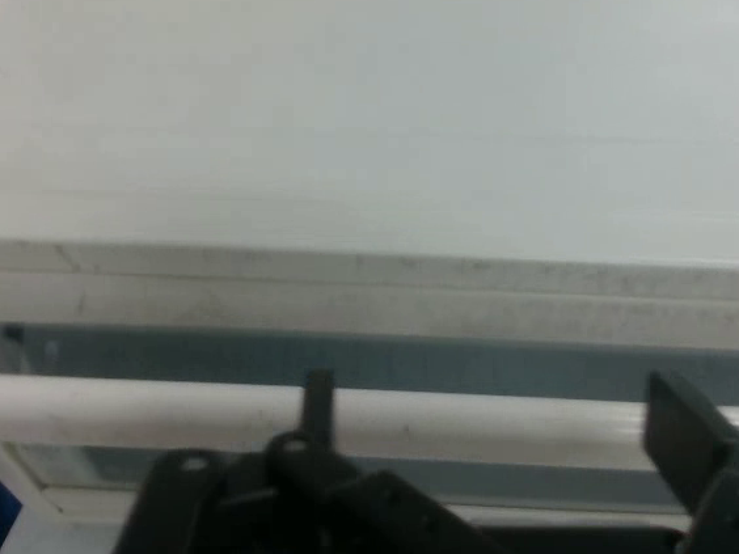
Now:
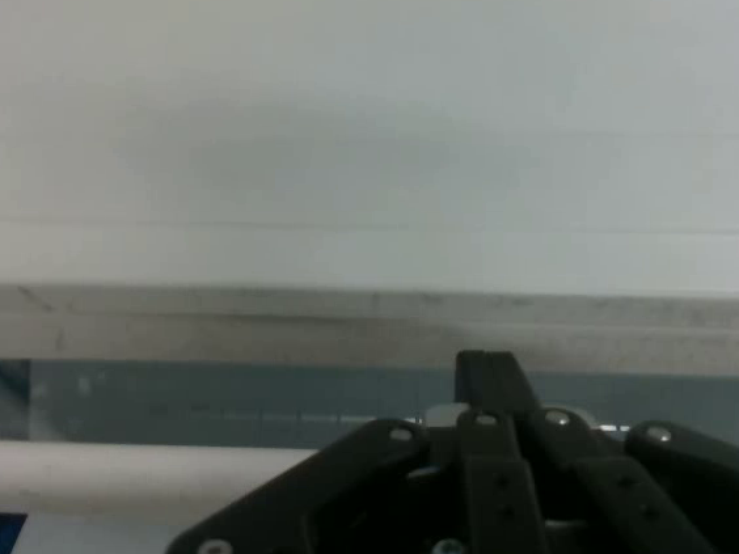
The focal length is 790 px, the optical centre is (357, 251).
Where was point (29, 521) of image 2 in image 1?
[13, 526]
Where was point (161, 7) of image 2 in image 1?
[181, 28]
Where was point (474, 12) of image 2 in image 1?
[447, 42]
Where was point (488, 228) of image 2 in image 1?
[456, 209]
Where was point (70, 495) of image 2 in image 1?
[93, 419]
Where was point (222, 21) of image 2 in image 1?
[233, 41]
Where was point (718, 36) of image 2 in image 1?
[648, 67]
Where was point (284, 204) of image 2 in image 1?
[285, 186]
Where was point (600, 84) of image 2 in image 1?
[551, 101]
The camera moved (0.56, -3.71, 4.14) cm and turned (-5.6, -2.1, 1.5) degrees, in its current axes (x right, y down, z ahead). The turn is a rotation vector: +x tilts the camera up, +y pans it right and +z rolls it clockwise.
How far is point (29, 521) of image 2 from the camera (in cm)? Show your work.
Same point in image 1: (13, 526)
Lens distortion: small
Without the rotation = (13, 526) rotated by (5.6, 2.1, -1.5) degrees = (62, 447)
Parallax in y = 447 - 521 = -74 px
Pixels from centre = 447 - 251 = 196 px
Depth = (focal length * move down - pixels from centre * move ahead) / parallax = (790 * (-3.71) - 196 * 4.14) / (-74) = (-2930.9 - 811.44) / (-74) = -3742.34 / (-74) = 50.6 cm
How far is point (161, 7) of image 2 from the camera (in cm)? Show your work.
Same point in image 1: (181, 28)
Lens distortion: small
Without the rotation = (181, 28) rotated by (5.6, 2.1, -1.5) degrees = (199, -51)
Parallax in y = -51 - 7 = -58 px
Pixels from centre = -51 - 251 = -302 px
Depth = (focal length * move down - pixels from centre * move ahead) / parallax = (790 * (-3.71) - (-302) * 4.14) / (-58) = (-2930.9 - (-1250.28)) / (-58) = -1680.62 / (-58) = 29.0 cm
